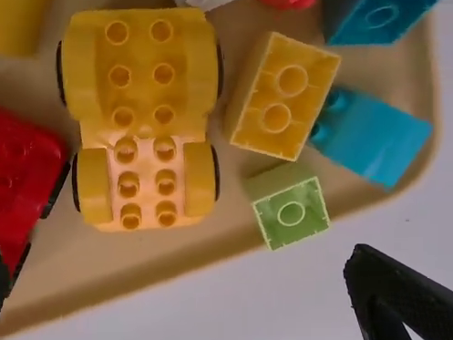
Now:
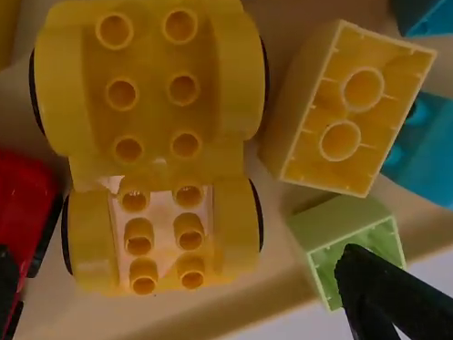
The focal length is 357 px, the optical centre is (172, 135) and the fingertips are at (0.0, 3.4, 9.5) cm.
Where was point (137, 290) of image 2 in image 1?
[125, 225]
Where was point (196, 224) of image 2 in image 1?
[171, 176]
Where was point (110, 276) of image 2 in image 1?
[107, 211]
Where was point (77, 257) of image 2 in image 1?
[83, 195]
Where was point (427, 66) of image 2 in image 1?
[336, 66]
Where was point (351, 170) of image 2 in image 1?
[284, 140]
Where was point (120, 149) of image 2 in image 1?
[117, 117]
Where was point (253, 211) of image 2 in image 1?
[212, 167]
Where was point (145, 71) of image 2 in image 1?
[137, 61]
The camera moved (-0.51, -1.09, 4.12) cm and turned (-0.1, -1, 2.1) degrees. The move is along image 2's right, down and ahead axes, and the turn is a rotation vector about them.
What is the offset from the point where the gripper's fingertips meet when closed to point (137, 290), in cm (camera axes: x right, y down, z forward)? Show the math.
In image 1: (125, 225)
Lens distortion: small
Without the rotation = (125, 225) rotated by (0.1, 1, -2.1) degrees = (135, 226)
Shift in y = 226 - 290 = -64 px
Pixels from centre = 226 - 135 = 91 px
Depth = (focal length * move down - pixels from centre * move ahead) / shift = (357 * (-1.09) - 91 * 4.12) / (-64) = (-389.13 - 374.92) / (-64) = -764.05 / (-64) = 11.9 cm
Right of the camera = (x - centre x) * depth / focal length = (137 - 172) * 11.9 / 357 = -1.2 cm
Down from the camera = (y - centre y) * depth / focal length = (290 - 135) * 11.9 / 357 = 5.2 cm
From the fingertips = (right, down, depth) - fingertips = (-1.2, 5.2, 11.9) - (0.0, 3.4, 9.5) = (-1.2, 1.8, 2.4) cm
If I closed now, would that point be between the fingertips? no
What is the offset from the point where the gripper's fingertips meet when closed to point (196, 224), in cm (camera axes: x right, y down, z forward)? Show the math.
In image 1: (171, 176)
Lens distortion: small
Without the rotation = (171, 176) rotated by (0.1, 1, -2.1) degrees = (179, 175)
Shift in y = 175 - 224 = -49 px
Pixels from centre = 175 - 135 = 40 px
Depth = (focal length * move down - pixels from centre * move ahead) / shift = (357 * (-1.09) - 40 * 4.12) / (-49) = (-389.13 - 164.8) / (-49) = -553.93 / (-49) = 11.3 cm
Right of the camera = (x - centre x) * depth / focal length = (196 - 172) * 11.3 / 357 = 0.8 cm
Down from the camera = (y - centre y) * depth / focal length = (224 - 135) * 11.3 / 357 = 2.8 cm
From the fingertips = (right, down, depth) - fingertips = (0.8, 2.8, 11.3) - (0.0, 3.4, 9.5) = (0.8, -0.6, 1.8) cm
If I closed now, would that point be between the fingertips? no
